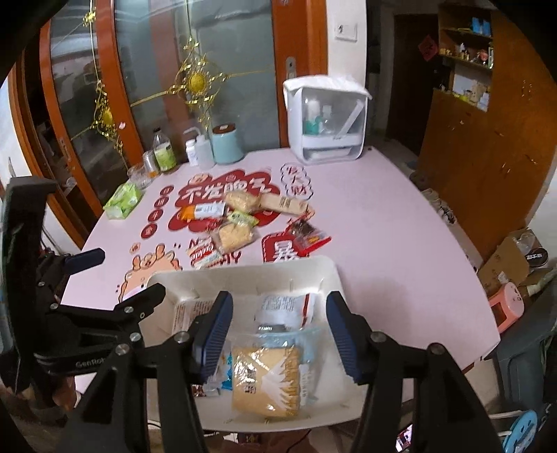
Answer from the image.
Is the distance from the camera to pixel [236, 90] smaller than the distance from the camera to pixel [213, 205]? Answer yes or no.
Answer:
No.
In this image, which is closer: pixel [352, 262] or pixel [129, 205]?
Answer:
Pixel [352, 262].
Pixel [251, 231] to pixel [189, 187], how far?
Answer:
33.8 cm.
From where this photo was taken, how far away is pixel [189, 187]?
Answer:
64.4 cm.
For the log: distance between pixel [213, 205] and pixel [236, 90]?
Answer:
47.1 cm.
